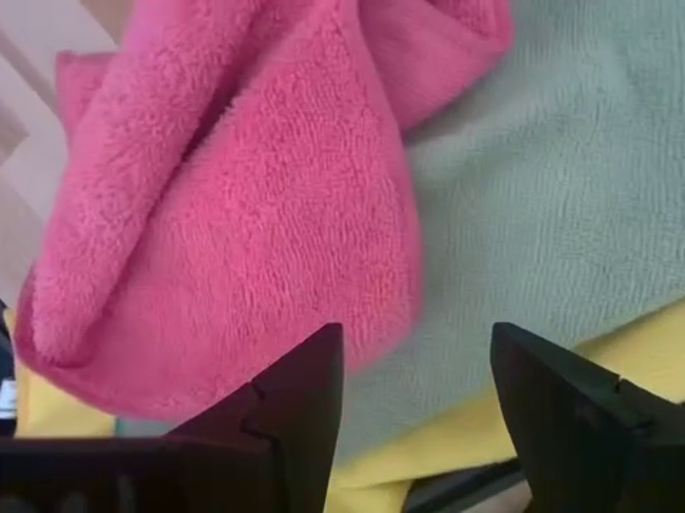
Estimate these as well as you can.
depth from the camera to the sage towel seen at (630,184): 13 cm
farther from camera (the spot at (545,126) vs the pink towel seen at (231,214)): The pink towel seen at (231,214)
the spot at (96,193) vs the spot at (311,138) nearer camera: The spot at (311,138)
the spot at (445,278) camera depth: 15 cm
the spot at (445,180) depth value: 14 cm
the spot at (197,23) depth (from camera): 13 cm
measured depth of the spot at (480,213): 14 cm
